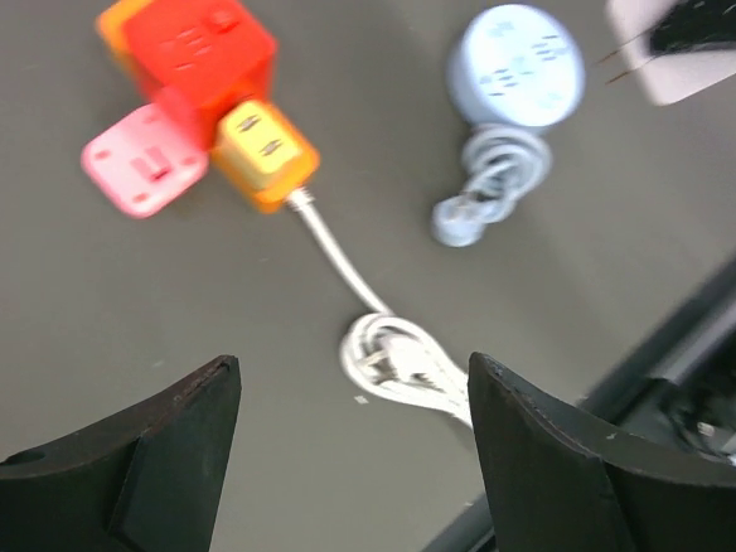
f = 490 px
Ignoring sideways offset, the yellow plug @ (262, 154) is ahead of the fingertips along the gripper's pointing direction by 160 millimetres.
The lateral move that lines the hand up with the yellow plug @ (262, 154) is 51 millimetres left.
